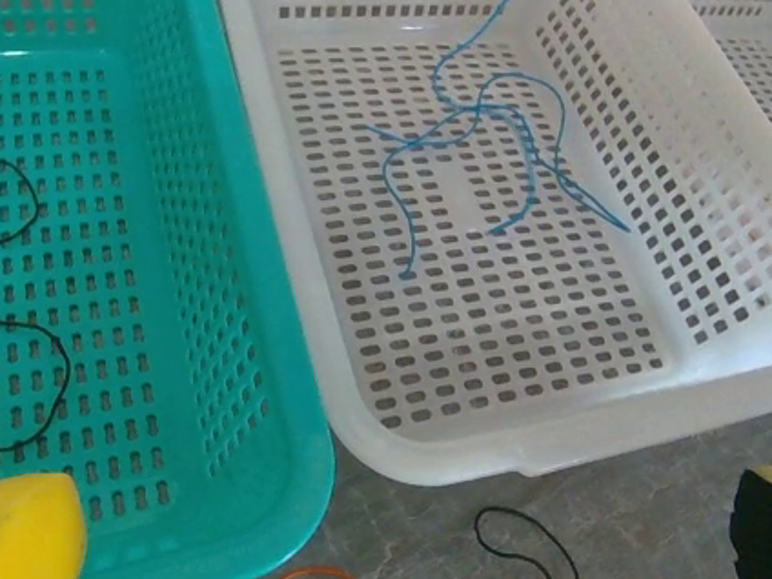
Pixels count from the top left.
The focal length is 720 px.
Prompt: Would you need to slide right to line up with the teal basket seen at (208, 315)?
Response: No

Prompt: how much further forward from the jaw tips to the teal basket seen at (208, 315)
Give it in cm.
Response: About 18.6 cm.

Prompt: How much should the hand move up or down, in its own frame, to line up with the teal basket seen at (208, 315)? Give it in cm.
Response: For the arm to point straight at the teal basket seen at (208, 315), its up/down shift in the gripper's own frame is 8.6 cm down.

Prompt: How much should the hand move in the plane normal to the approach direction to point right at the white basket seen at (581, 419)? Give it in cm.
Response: It's 6.5 cm to the right and 9.7 cm down in the gripper's frame.

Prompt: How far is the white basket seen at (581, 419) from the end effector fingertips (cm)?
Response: My estimate: 17.9 cm.

